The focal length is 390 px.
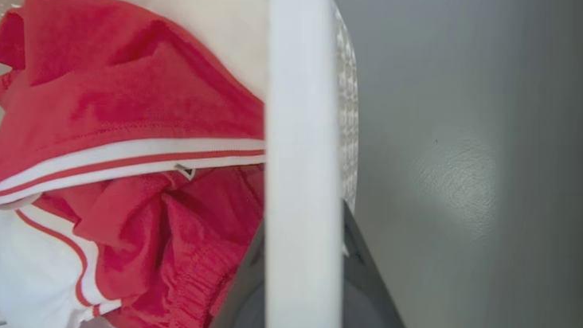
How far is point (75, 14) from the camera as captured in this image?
16.1cm

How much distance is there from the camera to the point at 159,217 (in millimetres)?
165

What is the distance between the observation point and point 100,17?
0.16 meters

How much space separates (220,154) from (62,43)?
0.263ft

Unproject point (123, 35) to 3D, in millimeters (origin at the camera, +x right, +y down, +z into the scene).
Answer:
(-70, -54, 163)

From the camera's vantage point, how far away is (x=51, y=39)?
0.16 meters

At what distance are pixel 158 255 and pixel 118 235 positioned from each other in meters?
0.02

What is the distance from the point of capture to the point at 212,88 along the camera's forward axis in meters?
0.17

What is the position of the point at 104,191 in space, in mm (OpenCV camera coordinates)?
(-74, 11, 154)

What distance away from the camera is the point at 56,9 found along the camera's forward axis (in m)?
0.16

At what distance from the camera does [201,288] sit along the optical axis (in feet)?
0.52

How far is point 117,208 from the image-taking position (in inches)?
6.00

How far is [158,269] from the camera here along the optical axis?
0.17 metres

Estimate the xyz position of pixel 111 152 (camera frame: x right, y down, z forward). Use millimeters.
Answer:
(-67, -4, 144)

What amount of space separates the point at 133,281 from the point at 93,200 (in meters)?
0.04
